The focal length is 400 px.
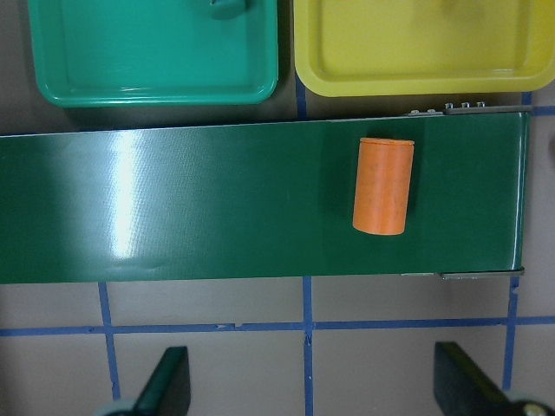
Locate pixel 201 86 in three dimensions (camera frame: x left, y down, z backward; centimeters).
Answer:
(8.7, -12.8, -43.1)

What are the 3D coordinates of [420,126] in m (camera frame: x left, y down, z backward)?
(-0.126, -0.072, -0.367)

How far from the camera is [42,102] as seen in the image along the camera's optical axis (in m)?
0.444

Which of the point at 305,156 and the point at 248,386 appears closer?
the point at 305,156

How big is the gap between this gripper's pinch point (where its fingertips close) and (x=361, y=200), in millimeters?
215

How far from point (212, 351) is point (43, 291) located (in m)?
0.219

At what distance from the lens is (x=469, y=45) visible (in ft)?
1.351

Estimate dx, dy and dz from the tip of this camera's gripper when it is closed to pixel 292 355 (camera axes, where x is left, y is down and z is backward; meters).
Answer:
(-0.001, 0.124, -0.330)

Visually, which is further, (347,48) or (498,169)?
(347,48)

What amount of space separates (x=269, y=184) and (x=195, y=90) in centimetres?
13.7

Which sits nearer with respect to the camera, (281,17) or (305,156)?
(305,156)

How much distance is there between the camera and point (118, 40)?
42.6 cm

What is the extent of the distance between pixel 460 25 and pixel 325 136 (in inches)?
7.46

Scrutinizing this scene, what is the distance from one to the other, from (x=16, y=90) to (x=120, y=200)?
0.191m

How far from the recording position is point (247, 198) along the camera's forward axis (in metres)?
0.386

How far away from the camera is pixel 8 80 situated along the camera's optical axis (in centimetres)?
44.1

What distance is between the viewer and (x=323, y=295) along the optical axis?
0.473 m

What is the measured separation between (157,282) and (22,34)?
0.312 m

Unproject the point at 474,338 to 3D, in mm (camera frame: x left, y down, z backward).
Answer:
(-229, 159, -476)

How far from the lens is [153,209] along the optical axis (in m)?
0.392

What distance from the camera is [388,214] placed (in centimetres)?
34.9

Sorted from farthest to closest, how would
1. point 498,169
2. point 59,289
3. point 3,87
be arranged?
1. point 59,289
2. point 3,87
3. point 498,169

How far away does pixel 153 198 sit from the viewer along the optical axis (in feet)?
1.281

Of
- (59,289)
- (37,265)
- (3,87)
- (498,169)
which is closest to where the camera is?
(498,169)

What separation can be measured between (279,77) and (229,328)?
0.978 feet

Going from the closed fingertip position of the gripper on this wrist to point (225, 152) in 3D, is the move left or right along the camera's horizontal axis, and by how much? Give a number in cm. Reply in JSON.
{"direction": "left", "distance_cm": 6.5}

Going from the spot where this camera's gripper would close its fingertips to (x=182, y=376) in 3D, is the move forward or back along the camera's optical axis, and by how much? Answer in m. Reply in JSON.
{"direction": "back", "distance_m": 0.023}
